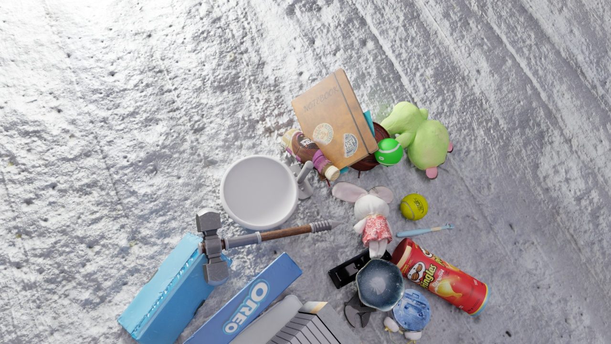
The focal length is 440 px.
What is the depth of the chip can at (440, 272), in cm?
100.0
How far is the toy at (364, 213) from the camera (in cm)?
101.4
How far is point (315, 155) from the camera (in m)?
1.011
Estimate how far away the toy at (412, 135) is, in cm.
112.5
